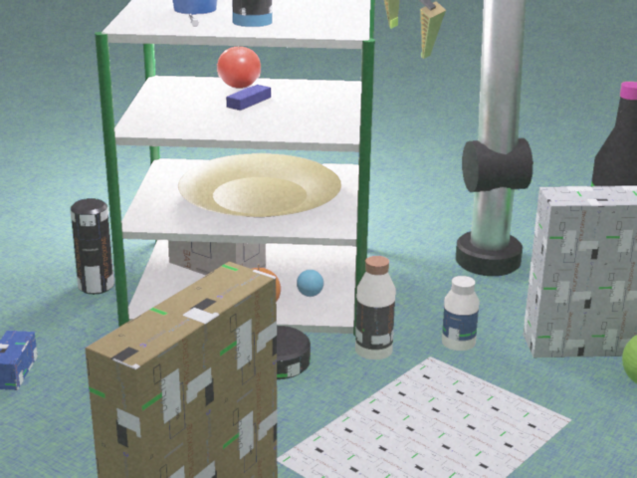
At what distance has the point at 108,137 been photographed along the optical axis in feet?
4.318

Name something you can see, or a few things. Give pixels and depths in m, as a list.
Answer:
- can (92,246): 1.485 m

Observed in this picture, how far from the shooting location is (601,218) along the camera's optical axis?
1295 millimetres

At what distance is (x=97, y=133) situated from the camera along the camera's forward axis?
214.0 cm

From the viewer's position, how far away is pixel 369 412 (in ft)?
4.141

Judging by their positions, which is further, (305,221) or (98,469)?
(305,221)

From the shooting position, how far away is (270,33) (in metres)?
1.275

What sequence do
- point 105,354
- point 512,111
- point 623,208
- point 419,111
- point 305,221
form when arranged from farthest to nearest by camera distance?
point 419,111
point 512,111
point 305,221
point 623,208
point 105,354

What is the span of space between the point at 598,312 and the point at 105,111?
2.241 feet

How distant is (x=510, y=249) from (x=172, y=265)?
51.6 centimetres

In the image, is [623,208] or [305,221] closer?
[623,208]

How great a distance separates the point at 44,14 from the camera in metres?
3.056

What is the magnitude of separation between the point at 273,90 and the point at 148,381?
721 mm

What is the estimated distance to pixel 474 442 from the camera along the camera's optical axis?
121.1cm

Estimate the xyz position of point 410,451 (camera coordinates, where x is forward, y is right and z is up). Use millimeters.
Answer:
(1194, 106, -244)

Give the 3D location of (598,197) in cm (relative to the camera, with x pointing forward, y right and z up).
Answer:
(130.8, 35.2, 5.2)

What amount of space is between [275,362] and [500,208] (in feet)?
2.063

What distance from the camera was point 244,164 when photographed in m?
1.564
